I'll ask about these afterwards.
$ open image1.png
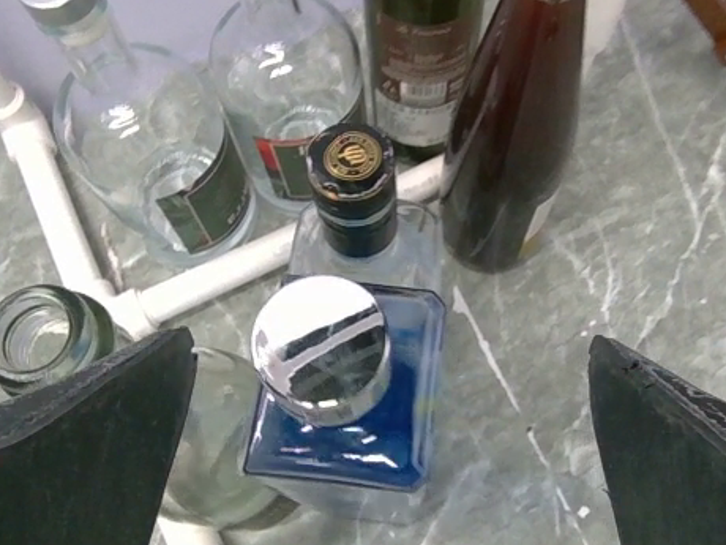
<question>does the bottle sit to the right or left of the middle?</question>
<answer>right</answer>
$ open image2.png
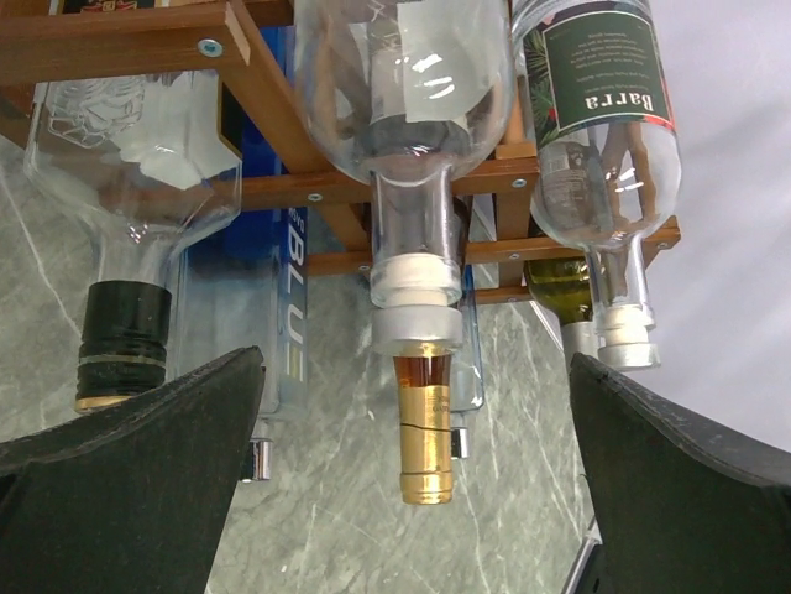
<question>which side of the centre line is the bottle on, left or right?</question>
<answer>right</answer>
